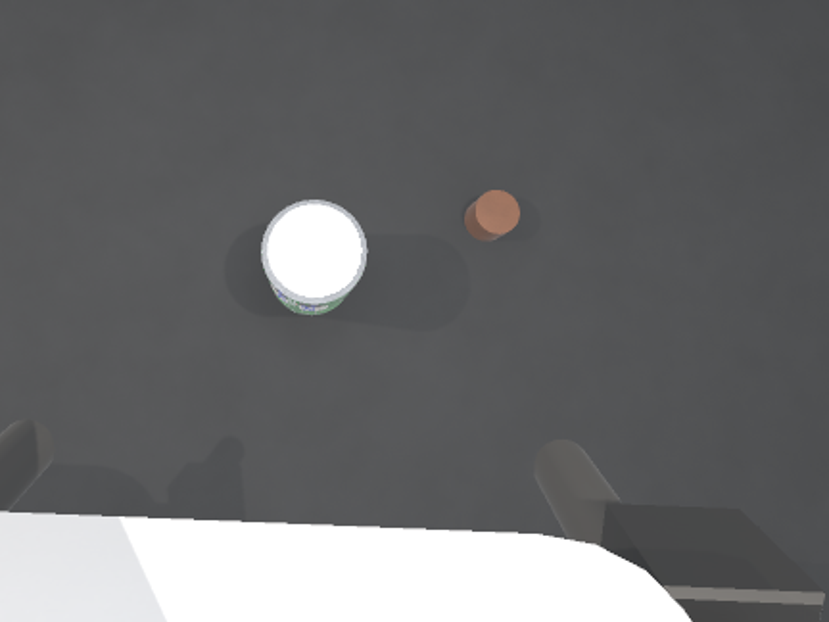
left or right of the jaws: the cylinder at column 492, row 215
Right
How far forward must the end effector still travel before its fingertips draw even with the can at column 313, row 256?
Approx. 24 centimetres
Where's the spot at column 522, row 262 relative to the claw, left or right?
Right
What's the along-axis gap between the gripper tips and the cylinder at column 492, row 215?
Approx. 35 centimetres
